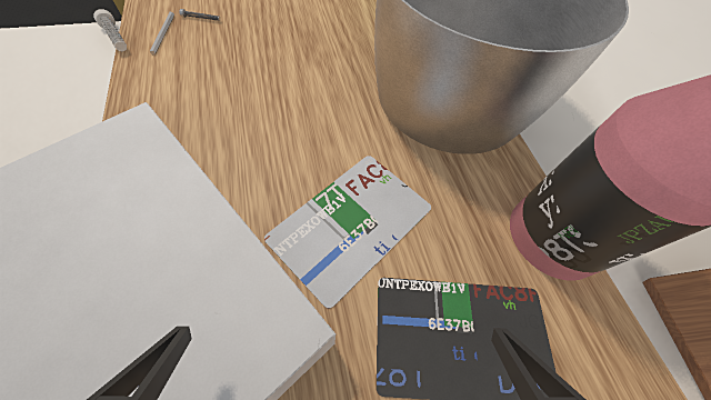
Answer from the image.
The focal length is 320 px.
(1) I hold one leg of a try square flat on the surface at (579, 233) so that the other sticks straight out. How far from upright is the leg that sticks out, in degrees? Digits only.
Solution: 90
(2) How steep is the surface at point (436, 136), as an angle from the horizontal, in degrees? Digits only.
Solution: 78
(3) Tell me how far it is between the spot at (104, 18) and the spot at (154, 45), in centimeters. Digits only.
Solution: 4.5
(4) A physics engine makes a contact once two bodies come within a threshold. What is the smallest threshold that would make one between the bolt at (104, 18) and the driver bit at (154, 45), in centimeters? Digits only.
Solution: 1.6
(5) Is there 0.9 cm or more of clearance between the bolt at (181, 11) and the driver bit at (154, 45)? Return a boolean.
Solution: false
